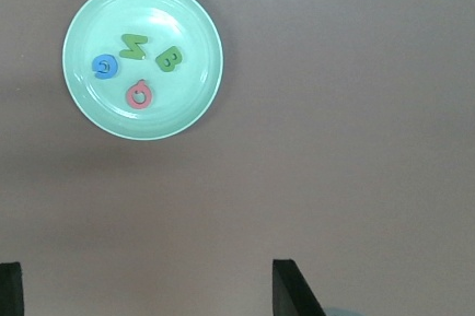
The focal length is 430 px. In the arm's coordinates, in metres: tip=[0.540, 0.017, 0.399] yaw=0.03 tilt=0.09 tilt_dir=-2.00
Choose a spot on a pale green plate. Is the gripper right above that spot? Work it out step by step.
Pale green plate: at (184, 107)
Going straight down, the gripper lands at: (176, 99)
Offset right in the picture ≈ 0.011 m
Offset up in the picture ≈ -0.010 m
Picture right, in the arm's axes = (cos(yaw), sin(yaw)) = (cos(0.03), sin(0.03)) = (1.000, 0.030)
Picture up, in the arm's axes = (-sin(yaw), cos(yaw)) = (-0.030, 1.000)
Move = offset right * picture right + offset up * picture up = 0.011 * (1.000, 0.030) + (-0.010) * (-0.030, 1.000) = (0.011, -0.010) m
Target = tip + move = (0.540, 0.017) + (0.011, -0.010) = (0.551, 0.007) m
Distance to move = sqrt(0.011^2 + (-0.010)^2) = 0.015 m
Lined up (within 0.02 m)? 0.015 < 0.02, so yes
